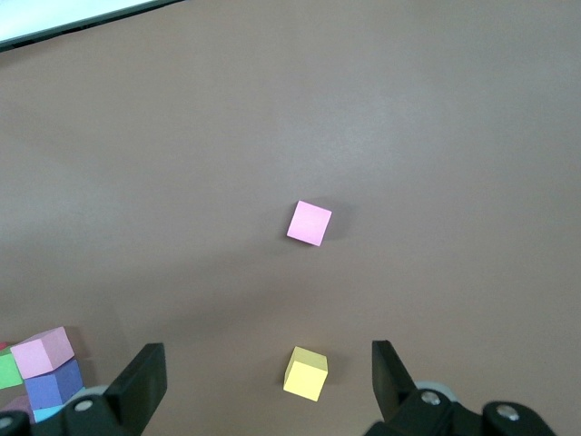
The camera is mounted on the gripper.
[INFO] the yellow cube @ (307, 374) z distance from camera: 0.615 m
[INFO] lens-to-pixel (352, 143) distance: 0.634 m
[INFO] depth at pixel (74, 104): 0.643 m
